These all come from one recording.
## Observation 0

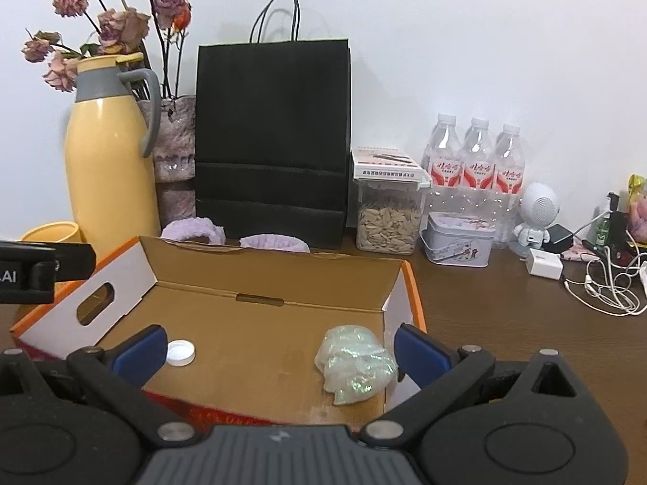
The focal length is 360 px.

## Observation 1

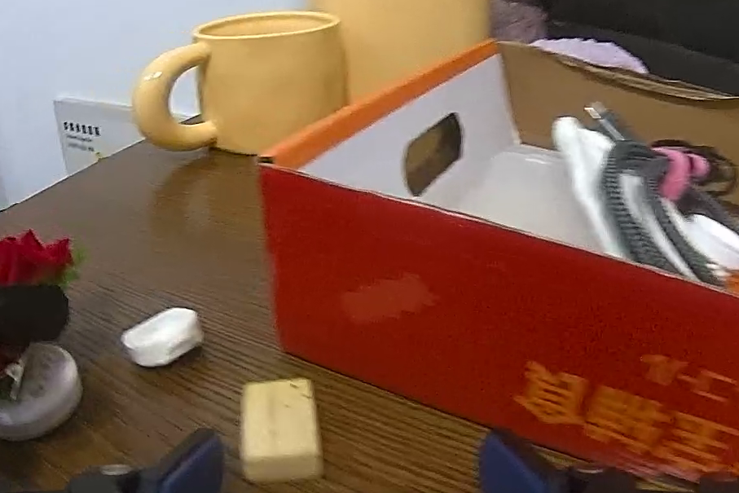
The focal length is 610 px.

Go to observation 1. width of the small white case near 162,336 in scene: 3.0 cm.
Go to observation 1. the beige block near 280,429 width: 2.3 cm.
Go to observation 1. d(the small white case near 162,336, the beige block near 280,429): 6.2 cm.
